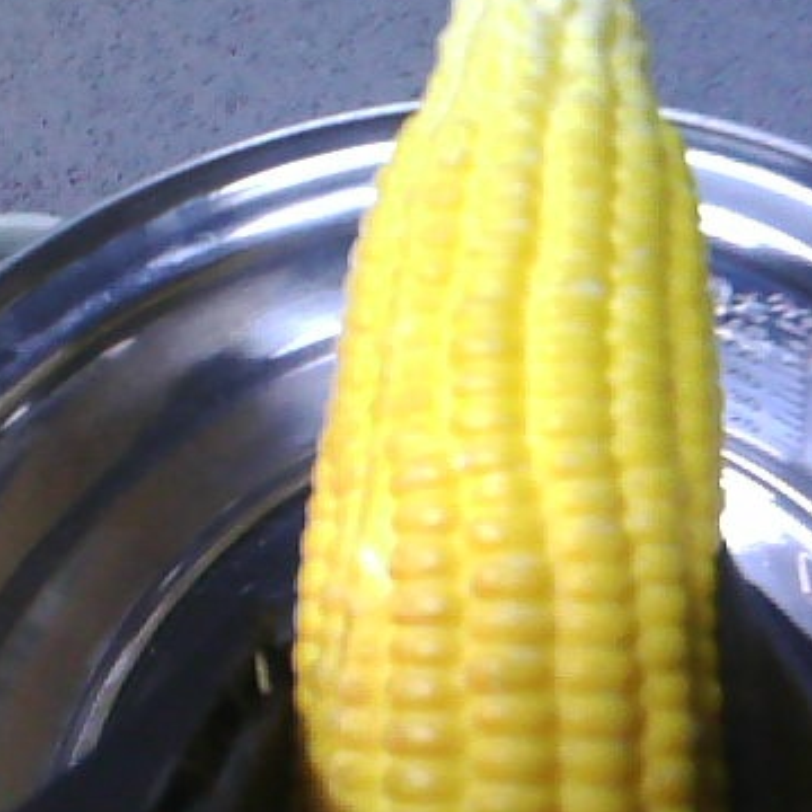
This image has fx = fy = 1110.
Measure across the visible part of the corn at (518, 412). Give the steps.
True size ≈ 4.1 cm
Endpoints: (331, 416), (719, 408)
Apparent size = √((719 - 331)² + (416 - 408)²) = 388 px
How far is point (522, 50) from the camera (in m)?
0.117
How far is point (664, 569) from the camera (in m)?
0.100
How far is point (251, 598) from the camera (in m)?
0.238
